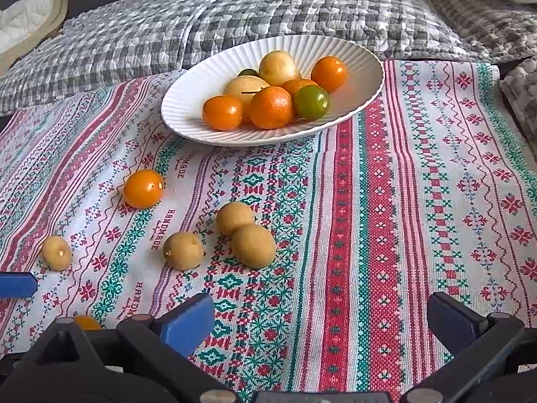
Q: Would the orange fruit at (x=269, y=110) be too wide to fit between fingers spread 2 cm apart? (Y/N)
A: Y.
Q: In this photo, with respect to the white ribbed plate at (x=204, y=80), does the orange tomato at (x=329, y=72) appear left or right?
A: right
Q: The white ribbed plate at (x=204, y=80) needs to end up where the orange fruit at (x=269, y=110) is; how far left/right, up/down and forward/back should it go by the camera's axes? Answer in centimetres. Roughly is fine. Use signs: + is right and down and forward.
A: (8, 6, -7)
